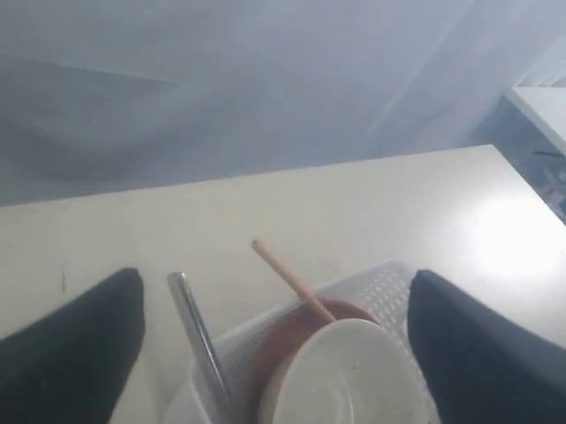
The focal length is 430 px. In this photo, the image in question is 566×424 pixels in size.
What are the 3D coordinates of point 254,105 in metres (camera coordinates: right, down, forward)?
(-0.052, -0.161, 0.806)

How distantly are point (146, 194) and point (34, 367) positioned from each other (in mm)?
363

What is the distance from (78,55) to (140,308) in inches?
21.67

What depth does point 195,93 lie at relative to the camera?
71.7cm

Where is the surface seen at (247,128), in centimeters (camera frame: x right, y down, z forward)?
(-6.8, -12.5, 85.0)

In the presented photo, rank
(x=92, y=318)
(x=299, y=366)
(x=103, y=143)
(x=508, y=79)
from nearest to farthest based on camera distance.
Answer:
(x=92, y=318) → (x=299, y=366) → (x=103, y=143) → (x=508, y=79)

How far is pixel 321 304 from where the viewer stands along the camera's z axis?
29.1 centimetres

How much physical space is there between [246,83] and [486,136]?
89.2 cm

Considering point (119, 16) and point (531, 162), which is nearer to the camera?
point (119, 16)

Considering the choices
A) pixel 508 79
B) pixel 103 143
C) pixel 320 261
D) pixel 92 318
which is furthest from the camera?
pixel 508 79

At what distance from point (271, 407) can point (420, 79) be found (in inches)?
35.57

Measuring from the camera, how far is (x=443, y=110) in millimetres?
1171

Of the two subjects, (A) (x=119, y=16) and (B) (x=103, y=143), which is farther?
(B) (x=103, y=143)

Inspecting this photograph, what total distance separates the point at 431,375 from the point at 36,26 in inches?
22.57

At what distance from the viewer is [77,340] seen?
8.3cm

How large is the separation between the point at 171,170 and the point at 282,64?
291mm

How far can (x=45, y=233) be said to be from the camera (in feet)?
1.148

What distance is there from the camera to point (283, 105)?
0.843m

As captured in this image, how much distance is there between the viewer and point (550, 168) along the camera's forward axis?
1189 millimetres

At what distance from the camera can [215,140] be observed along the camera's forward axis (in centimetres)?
83.1

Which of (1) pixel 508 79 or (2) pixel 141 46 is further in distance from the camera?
(1) pixel 508 79

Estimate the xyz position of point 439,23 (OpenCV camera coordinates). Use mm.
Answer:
(309, -331, 860)

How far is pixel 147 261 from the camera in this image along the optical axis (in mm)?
373
